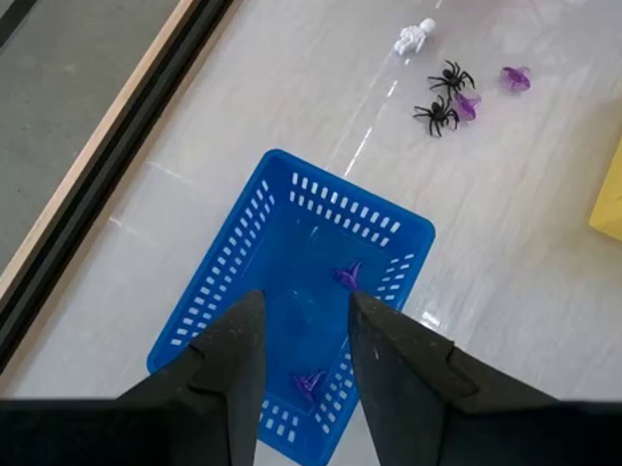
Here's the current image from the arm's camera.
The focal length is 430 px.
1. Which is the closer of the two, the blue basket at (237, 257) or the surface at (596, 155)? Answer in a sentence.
Of the blue basket at (237, 257) and the surface at (596, 155), the shallower in depth is the blue basket at (237, 257).
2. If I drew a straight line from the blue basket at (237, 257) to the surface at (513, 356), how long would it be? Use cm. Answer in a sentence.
A straight line from the blue basket at (237, 257) to the surface at (513, 356) would be 19.5 cm long.
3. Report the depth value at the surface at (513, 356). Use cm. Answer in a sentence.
The depth at the surface at (513, 356) is 29.9 cm.
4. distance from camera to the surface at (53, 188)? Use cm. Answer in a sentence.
The z-distance from the camera to the surface at (53, 188) is 116.2 cm.
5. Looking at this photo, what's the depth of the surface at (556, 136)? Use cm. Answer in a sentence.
From the lens, the surface at (556, 136) is about 33.8 cm away.
